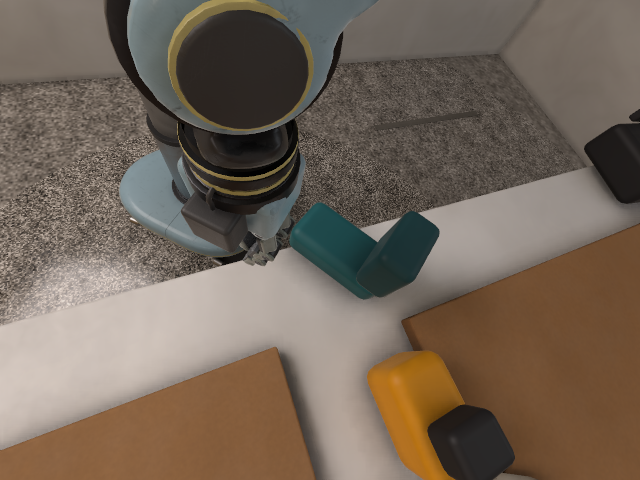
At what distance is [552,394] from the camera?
0.420 meters

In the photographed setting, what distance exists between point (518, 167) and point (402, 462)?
6.447ft

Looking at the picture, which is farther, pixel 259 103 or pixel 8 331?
pixel 8 331

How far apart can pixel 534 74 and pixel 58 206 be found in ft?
9.799

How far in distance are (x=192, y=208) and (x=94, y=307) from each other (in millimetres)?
326

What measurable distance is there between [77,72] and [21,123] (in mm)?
347

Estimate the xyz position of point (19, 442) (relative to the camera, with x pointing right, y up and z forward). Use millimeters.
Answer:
(-330, -223, 309)

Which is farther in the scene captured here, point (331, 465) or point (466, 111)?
point (466, 111)

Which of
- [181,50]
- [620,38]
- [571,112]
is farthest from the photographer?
[571,112]

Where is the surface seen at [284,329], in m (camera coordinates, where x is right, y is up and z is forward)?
(-0.052, -0.131, 0.410)

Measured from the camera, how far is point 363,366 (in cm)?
41.1

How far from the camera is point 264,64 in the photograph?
0.079 metres

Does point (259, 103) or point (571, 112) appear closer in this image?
point (259, 103)

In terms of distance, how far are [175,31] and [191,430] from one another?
1.270ft

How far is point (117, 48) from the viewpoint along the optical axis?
0.076 metres

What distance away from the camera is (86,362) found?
13.72 inches

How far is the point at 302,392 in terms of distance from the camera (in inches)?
15.06

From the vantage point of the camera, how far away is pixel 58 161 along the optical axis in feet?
3.937

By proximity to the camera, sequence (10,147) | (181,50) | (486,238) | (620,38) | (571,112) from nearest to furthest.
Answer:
(181,50)
(486,238)
(10,147)
(620,38)
(571,112)

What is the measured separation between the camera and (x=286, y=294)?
43.0 cm

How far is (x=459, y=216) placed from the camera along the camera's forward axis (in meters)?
0.558

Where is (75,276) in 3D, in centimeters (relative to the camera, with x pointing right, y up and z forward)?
(-90.7, -13.5, 104.3)

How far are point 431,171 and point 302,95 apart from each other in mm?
1680
